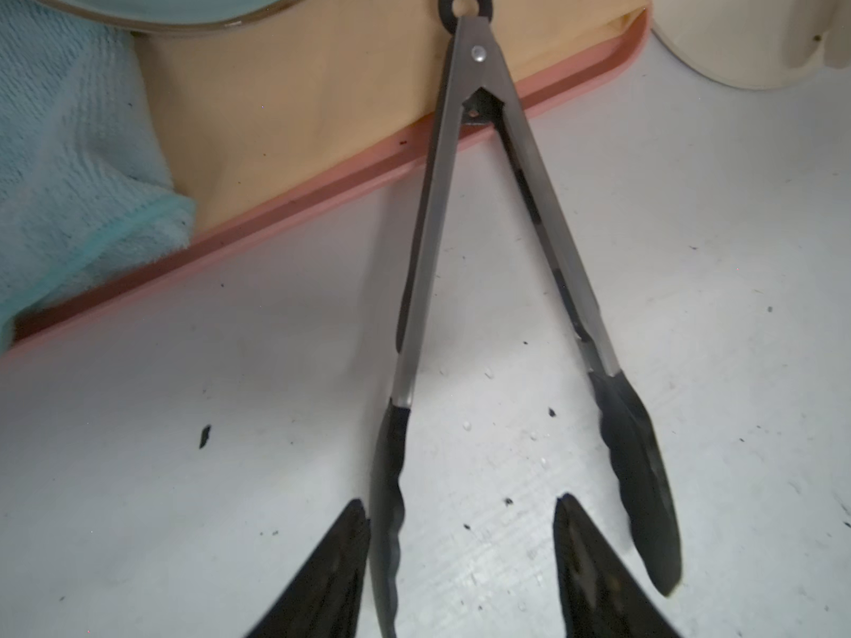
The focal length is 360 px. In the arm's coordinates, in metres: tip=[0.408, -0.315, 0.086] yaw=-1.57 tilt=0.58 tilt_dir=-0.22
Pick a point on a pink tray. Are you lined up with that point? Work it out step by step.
Pink tray: at (389, 160)
Where the gripper would land: (434, 445)
Error right in the picture ~ -0.022 m
Error up in the picture ~ 0.119 m
Picture right, in the arm's axes = (cos(yaw), sin(yaw)) = (cos(-1.57), sin(-1.57)) = (0.001, -1.000)
Picture up, in the arm's axes = (-sin(yaw), cos(yaw)) = (1.000, 0.001)
Move = error right * picture right + error up * picture up = -0.022 * (0.001, -1.000) + 0.119 * (1.000, 0.001) = (0.119, 0.022) m
New position = tip + move = (0.408, -0.315) + (0.119, 0.022) = (0.527, -0.293) m
Distance to move = sqrt(0.119**2 + 0.022**2) = 0.121 m
Lined up (within 0.02 m)? 0.121 >= 0.02, so no
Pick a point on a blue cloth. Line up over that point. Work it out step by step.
Blue cloth: at (51, 140)
Where the gripper would land: (434, 445)
Error right in the picture ~ -0.129 m
Error up in the picture ~ 0.104 m
Picture right, in the arm's axes = (cos(yaw), sin(yaw)) = (cos(-1.57), sin(-1.57)) = (0.001, -1.000)
Picture up, in the arm's axes = (-sin(yaw), cos(yaw)) = (1.000, 0.001)
Move = error right * picture right + error up * picture up = -0.129 * (0.001, -1.000) + 0.104 * (1.000, 0.001) = (0.104, 0.129) m
New position = tip + move = (0.408, -0.315) + (0.104, 0.129) = (0.512, -0.186) m
Distance to move = sqrt(0.104**2 + 0.129**2) = 0.166 m
Lined up already (within 0.02 m)? 0.166 >= 0.02, so no
